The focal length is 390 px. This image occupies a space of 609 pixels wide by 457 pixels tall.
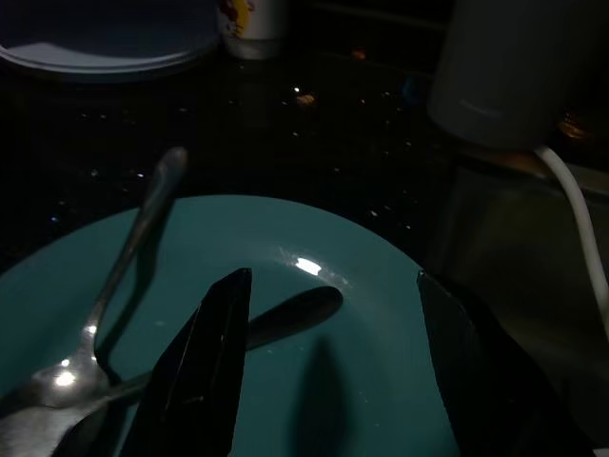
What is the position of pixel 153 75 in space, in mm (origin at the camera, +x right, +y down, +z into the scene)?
(-144, -140, 369)

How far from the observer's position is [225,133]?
296 millimetres

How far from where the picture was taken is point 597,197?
0.306 metres

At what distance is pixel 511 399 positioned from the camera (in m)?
0.066

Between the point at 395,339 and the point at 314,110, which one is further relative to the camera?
the point at 314,110

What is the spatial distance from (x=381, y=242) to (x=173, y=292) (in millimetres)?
103

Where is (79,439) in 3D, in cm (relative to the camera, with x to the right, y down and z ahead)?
(-7.3, 7.1, 12.4)

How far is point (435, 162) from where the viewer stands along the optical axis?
29.6 centimetres

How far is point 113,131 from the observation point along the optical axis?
0.286 meters

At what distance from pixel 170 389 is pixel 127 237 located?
0.463 ft

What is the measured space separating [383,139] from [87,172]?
0.711ft

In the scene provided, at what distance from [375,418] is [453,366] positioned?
0.227 feet

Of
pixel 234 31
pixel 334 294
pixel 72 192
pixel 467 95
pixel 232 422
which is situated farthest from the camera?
pixel 234 31

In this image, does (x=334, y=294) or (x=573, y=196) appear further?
(x=573, y=196)

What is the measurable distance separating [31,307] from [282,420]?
111 mm

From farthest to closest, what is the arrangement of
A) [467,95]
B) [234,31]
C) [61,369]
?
1. [234,31]
2. [467,95]
3. [61,369]

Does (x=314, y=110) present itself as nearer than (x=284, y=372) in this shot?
No

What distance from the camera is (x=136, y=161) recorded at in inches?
10.17

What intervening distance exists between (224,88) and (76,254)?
234mm

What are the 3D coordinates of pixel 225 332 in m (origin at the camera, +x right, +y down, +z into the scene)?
(-0.016, 0.023, 0.079)

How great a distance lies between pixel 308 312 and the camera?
0.169 metres

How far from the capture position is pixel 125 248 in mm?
184

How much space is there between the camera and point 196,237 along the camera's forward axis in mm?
198
